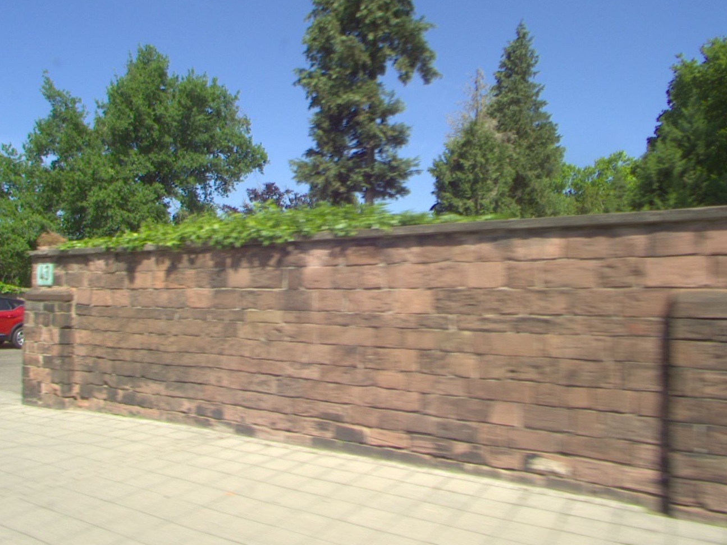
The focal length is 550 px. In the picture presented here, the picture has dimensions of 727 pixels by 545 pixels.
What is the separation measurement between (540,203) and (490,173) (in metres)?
4.87

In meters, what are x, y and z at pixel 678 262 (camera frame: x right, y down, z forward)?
(2.12, -0.06, 3.85)

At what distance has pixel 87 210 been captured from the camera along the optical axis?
28.3 metres

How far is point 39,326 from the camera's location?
7.36m

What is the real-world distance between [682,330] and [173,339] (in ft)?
16.3

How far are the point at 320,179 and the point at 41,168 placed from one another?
2581cm

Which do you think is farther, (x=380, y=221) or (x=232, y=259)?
(x=232, y=259)

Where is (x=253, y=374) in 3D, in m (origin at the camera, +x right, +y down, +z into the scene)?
(-1.14, 1.02, 5.62)

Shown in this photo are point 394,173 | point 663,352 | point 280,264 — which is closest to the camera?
point 663,352

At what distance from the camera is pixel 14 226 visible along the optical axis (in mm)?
30199

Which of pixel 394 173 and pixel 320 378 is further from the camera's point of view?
pixel 394 173

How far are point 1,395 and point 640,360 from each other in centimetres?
870

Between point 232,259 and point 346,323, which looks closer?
point 346,323

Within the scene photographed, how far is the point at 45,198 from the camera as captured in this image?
3103 cm

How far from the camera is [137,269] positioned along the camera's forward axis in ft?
21.6

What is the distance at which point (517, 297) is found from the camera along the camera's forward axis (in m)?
4.35

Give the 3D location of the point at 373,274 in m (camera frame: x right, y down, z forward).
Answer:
(0.08, 0.02, 5.01)

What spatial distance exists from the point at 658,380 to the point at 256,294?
3640 mm

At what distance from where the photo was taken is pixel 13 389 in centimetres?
755

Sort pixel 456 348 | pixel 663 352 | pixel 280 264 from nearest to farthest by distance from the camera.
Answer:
1. pixel 663 352
2. pixel 456 348
3. pixel 280 264

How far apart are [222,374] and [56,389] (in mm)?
3128

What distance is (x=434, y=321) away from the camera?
466 centimetres

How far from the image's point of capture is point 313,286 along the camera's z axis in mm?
5285
